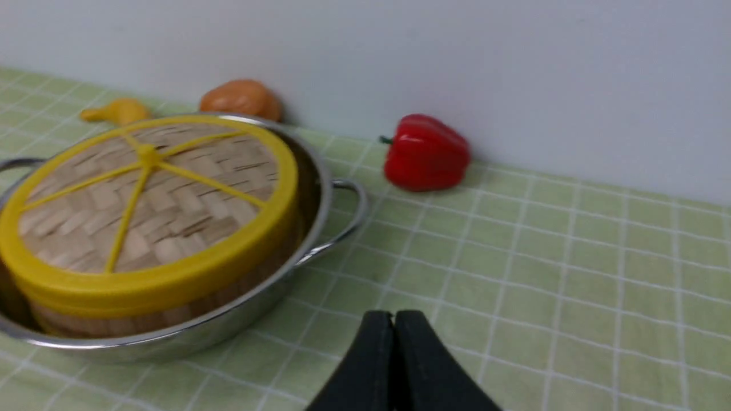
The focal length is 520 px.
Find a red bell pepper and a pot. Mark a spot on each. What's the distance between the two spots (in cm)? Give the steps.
Red bell pepper: at (427, 157), depth: about 49.9 cm
Pot: at (171, 343), depth: about 33.9 cm
Offset in the image plane: about 23.0 cm
Depth offset = 49.9 - 33.9 = 16.0 cm
Total distance = sqrt(offset in the image plane^2 + depth offset^2) = sqrt(23.0^2 + 16.0^2) = 28.0 cm
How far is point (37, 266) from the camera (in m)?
0.337
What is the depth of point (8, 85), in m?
0.724
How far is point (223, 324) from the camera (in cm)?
35.6
